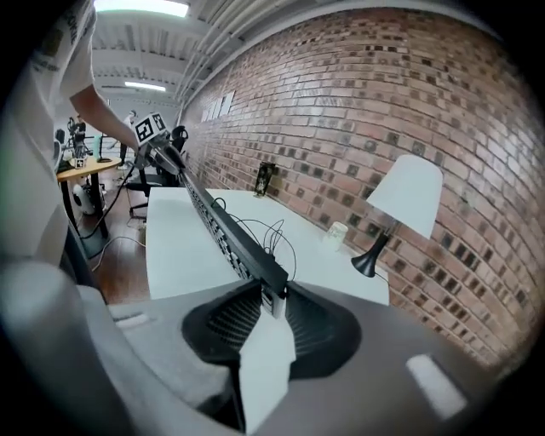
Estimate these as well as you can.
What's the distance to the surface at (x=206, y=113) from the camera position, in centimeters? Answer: 158.9 cm.
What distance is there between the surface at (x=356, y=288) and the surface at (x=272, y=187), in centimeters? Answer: 65.3 cm.
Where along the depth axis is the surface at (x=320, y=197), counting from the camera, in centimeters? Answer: 56.9 cm.
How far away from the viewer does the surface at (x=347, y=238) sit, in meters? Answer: 0.497 m.
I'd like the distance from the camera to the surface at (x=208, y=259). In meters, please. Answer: 0.232 m.
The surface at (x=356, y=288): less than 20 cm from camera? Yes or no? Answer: No.
